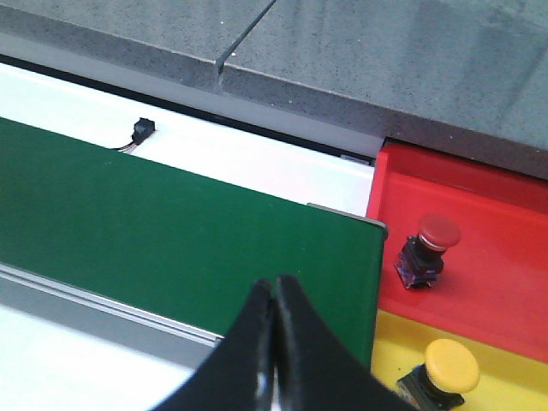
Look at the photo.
> If this photo were mirrored left to right, would the part of the yellow tray at column 515, row 380 end up on the left half?
Yes
> Which half of the picture would contain the part of the red tray at column 488, row 297, right or left, after a flip that keeps the left and right edges where they are?
Right
> If the wrist turned the camera away from the yellow tray at column 515, row 380, would it be turning left or right?
Left
